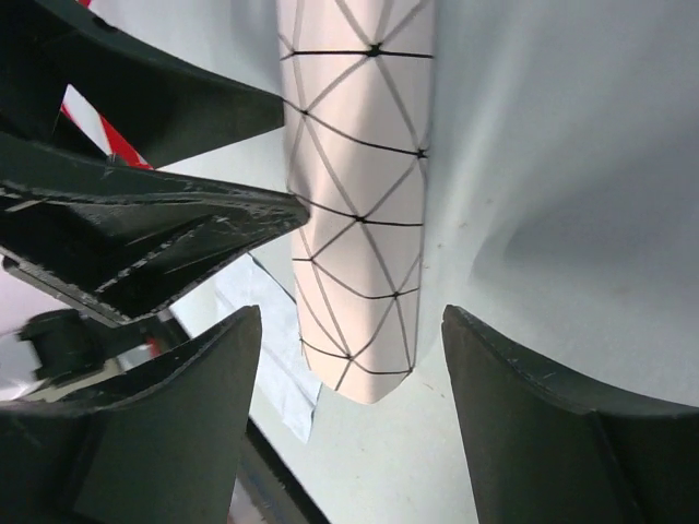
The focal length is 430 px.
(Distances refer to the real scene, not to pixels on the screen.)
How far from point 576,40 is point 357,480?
11.18 inches

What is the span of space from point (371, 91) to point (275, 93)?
95 mm

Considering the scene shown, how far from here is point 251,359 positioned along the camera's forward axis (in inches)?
5.20

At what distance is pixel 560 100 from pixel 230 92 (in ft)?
0.45

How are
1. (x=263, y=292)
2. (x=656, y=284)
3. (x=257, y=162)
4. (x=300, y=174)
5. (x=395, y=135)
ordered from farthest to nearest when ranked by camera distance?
(x=263, y=292) → (x=257, y=162) → (x=300, y=174) → (x=395, y=135) → (x=656, y=284)

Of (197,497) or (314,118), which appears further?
(314,118)

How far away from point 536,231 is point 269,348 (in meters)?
0.24

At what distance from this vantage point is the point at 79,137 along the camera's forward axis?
19.3cm

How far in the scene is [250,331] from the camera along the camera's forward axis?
5.23 inches

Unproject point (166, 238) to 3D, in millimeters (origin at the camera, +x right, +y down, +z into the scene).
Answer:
(-68, -10, 154)

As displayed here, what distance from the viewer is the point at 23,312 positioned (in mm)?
791

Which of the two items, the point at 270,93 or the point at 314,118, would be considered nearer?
the point at 314,118

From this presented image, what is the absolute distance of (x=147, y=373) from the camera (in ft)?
0.28

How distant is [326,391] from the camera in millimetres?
284

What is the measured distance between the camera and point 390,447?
0.814ft

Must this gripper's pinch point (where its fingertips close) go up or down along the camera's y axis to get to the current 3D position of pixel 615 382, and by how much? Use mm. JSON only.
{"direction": "down", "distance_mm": 21}

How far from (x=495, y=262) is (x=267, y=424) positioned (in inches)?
12.17

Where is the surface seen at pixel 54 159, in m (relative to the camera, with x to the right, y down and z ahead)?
(-0.090, -0.032, 0.126)

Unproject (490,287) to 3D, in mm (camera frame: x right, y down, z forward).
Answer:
(51, 8, 160)

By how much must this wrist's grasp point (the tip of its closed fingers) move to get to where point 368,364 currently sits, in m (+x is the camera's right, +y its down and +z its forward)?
(0.007, 0.026, 0.034)

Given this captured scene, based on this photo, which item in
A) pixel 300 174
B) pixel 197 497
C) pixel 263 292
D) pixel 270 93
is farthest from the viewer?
pixel 263 292

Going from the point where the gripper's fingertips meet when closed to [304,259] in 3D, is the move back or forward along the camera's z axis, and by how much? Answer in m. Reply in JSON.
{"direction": "forward", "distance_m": 0.033}

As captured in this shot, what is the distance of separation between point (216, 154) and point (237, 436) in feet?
0.71

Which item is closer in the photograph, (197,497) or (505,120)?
(197,497)

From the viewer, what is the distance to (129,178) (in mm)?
137

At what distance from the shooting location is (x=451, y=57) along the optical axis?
14.0 centimetres

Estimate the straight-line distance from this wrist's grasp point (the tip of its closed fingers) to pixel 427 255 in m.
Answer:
0.05
